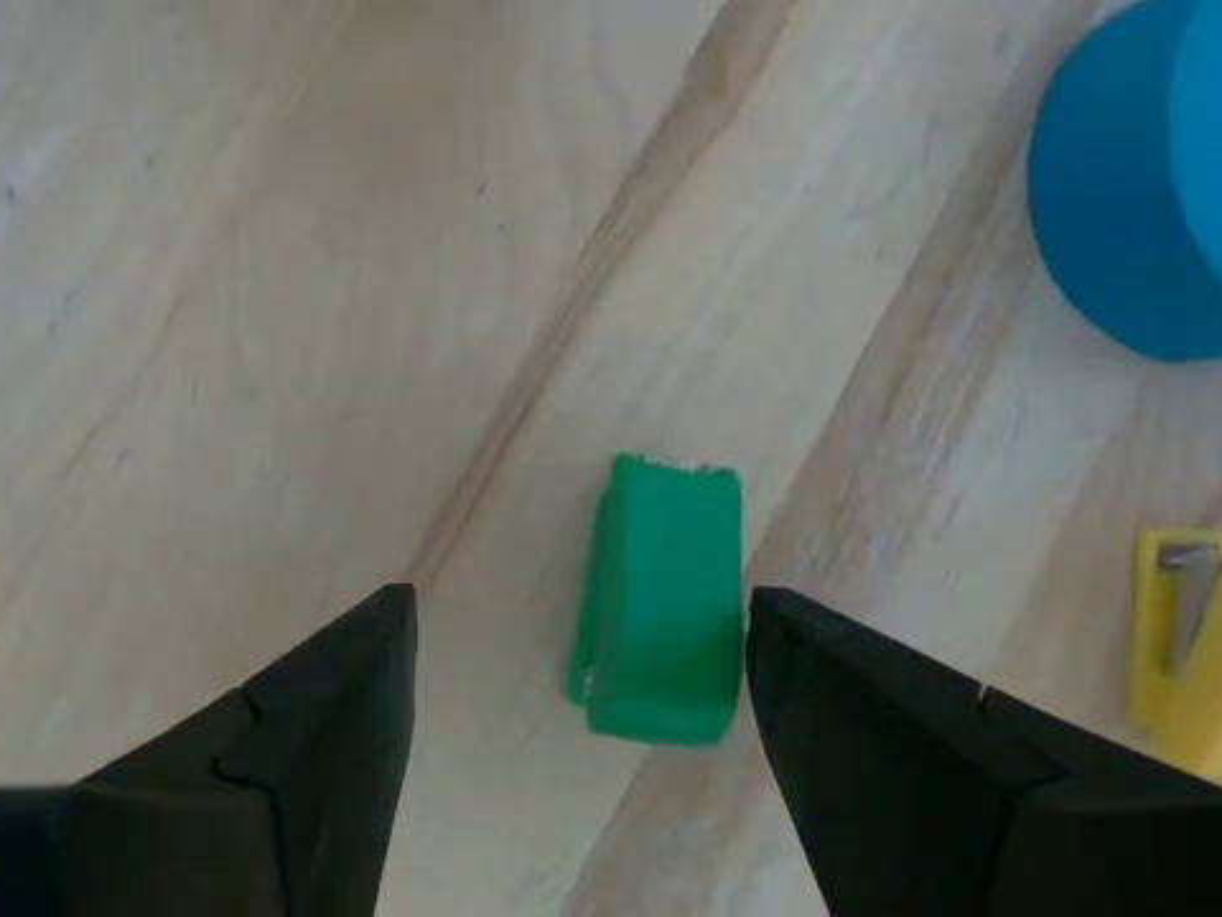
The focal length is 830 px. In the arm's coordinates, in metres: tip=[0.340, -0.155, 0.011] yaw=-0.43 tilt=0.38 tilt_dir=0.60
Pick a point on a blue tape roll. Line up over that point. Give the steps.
Blue tape roll: at (1169, 174)
Going straight down, the gripper lands at: (544, 589)
Offset right in the image ≈ 0.083 m
Offset up in the image ≈ 0.060 m
Image right, in the arm's axes = (cos(yaw), sin(yaw)) = (cos(-0.43), sin(-0.43)) = (0.909, -0.417)
Image up, in the arm's axes = (-sin(yaw), cos(yaw)) = (0.417, 0.909)
Move = offset right * image right + offset up * image up = 0.083 * (0.909, -0.417) + 0.060 * (0.417, 0.909) = (0.100, 0.020) m
New position = tip + move = (0.340, -0.155) + (0.100, 0.020) = (0.440, -0.135) m
Length of the move = sqrt(0.100^2 + 0.020^2) = 0.102 m
Lined up already (within 0.02 m)? 0.102 >= 0.02, so no
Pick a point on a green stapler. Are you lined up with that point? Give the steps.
Green stapler: at (663, 607)
Going straight down, the gripper lands at: (544, 589)
Offset right in the image ≈ 0.010 m
Offset up in the image ≈ 0.001 m
Image right, in the arm's axes = (cos(yaw), sin(yaw)) = (cos(-0.43), sin(-0.43)) = (0.909, -0.417)
Image up, in the arm's axes = (-sin(yaw), cos(yaw)) = (0.417, 0.909)
Move = offset right * image right + offset up * image up = 0.010 * (0.909, -0.417) + 0.001 * (0.417, 0.909) = (0.010, -0.003) m
New position = tip + move = (0.340, -0.155) + (0.010, -0.003) = (0.350, -0.158) m
Length of the move = sqrt(0.010^2 + (-0.003)^2) = 0.010 m
Lined up (within 0.02 m)? 0.010 < 0.02, so yes
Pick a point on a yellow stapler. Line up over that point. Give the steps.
Yellow stapler: at (1220, 658)
Going straight down, the gripper lands at: (544, 589)
Offset right in the image ≈ 0.100 m
Offset up in the image ≈ -0.010 m
Image right, in the arm's axes = (cos(yaw), sin(yaw)) = (cos(-0.43), sin(-0.43)) = (0.909, -0.417)
Image up, in the arm's axes = (-sin(yaw), cos(yaw)) = (0.417, 0.909)
Move = offset right * image right + offset up * image up = 0.100 * (0.909, -0.417) + (-0.010) * (0.417, 0.909) = (0.087, -0.051) m
New position = tip + move = (0.340, -0.155) + (0.087, -0.051) = (0.427, -0.206) m
Length of the move = sqrt(0.087^2 + (-0.051)^2) = 0.101 m
Lined up already (within 0.02 m)? 0.101 >= 0.02, so no
